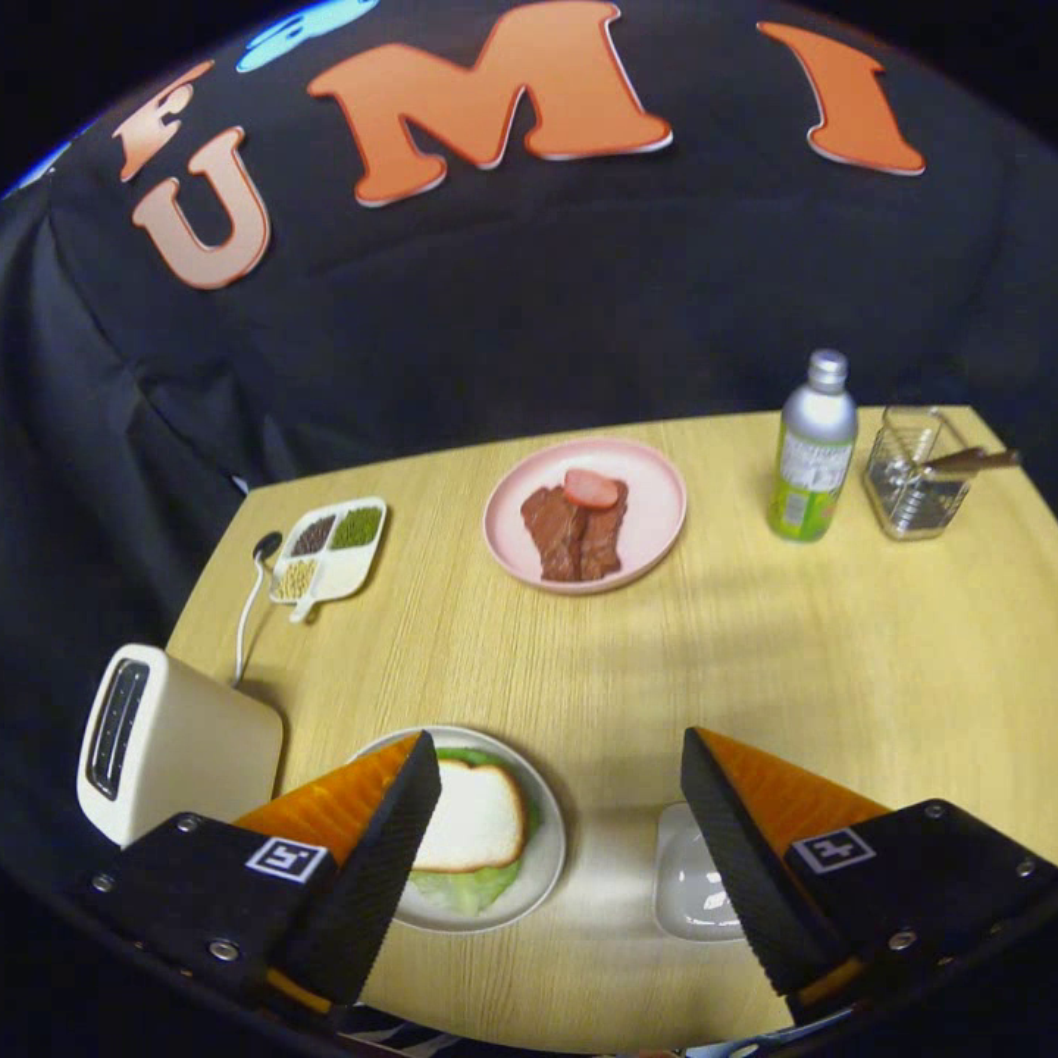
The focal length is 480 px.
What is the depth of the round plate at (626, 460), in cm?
51.1
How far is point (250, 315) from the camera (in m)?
0.598
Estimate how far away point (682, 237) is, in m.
0.424
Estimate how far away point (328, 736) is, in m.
0.391
